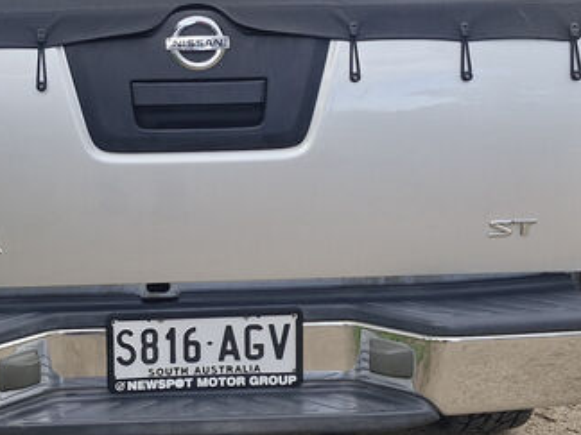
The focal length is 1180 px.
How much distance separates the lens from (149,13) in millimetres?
2707

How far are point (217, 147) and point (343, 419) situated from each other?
2.27ft

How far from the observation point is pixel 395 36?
275 centimetres

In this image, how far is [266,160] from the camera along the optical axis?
2708 mm

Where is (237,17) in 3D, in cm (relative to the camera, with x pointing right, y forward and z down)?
(-12, 273, -47)

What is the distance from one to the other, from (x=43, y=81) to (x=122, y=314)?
1.87ft

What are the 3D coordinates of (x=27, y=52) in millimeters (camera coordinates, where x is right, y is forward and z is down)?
(-596, 2638, -374)

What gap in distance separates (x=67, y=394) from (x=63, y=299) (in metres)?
0.22

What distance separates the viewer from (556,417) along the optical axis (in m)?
4.08

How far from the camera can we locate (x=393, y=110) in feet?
8.92

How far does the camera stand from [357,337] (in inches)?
111

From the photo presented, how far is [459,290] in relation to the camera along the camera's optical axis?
2.91 metres

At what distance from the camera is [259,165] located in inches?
107

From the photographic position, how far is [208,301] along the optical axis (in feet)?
9.25

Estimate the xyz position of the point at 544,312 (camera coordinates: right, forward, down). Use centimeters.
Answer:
(59, 283, 22)

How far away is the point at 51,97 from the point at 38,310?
51cm

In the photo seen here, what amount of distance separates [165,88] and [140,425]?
2.54 feet

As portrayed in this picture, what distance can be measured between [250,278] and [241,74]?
481 millimetres
